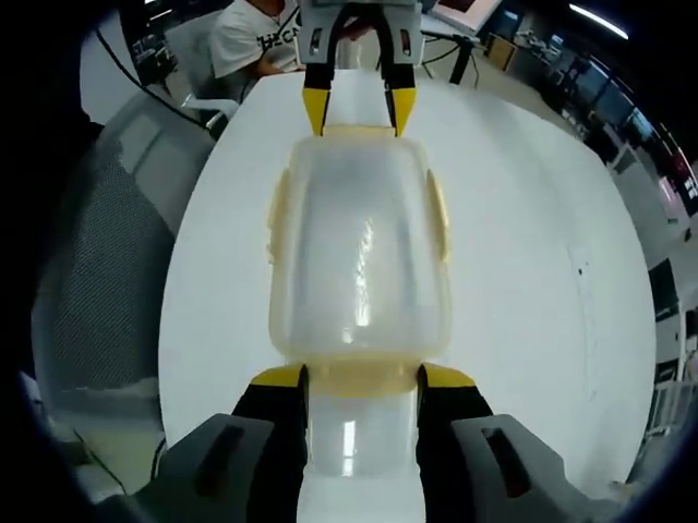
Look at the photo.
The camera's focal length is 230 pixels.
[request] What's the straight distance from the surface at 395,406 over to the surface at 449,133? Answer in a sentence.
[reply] I get 39.5cm.
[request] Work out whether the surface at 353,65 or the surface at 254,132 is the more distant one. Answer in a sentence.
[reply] It would be the surface at 353,65.
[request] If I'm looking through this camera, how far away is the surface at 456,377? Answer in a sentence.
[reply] The surface at 456,377 sits about 8.8cm away.
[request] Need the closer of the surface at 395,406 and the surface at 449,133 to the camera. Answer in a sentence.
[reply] The surface at 395,406 is in front.
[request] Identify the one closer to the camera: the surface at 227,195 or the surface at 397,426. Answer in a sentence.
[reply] It looks like the surface at 397,426 is nearer.
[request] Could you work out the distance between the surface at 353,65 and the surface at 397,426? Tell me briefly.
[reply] Straight line: 68.8cm.
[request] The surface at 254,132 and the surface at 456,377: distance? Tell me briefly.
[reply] About 39.7cm apart.
